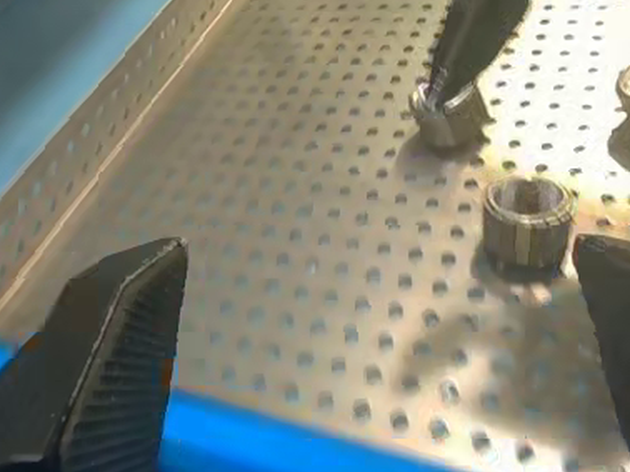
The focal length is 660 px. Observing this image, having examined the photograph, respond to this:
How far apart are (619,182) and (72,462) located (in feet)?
0.909

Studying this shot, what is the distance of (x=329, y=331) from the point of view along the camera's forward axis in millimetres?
274

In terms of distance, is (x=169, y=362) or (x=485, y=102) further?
(x=485, y=102)

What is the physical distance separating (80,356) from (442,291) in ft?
0.715

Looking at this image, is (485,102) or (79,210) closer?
(485,102)

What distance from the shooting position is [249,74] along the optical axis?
40.6cm

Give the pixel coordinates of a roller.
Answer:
(449, 114)

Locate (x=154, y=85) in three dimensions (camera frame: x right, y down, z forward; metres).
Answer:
(-0.102, -0.096, 0.412)

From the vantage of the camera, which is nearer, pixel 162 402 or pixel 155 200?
pixel 162 402

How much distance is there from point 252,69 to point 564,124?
19.3 centimetres

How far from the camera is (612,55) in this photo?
0.337 m

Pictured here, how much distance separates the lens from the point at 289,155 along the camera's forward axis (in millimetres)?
349

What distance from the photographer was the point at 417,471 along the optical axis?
16.7 centimetres

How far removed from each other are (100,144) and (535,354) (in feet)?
0.877

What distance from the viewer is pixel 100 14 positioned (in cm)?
52.2

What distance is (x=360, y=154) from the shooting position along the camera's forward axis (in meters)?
0.338

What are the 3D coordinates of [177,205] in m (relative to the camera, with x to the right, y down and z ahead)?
(-0.073, -0.016, 0.348)

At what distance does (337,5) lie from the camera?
1.414 ft
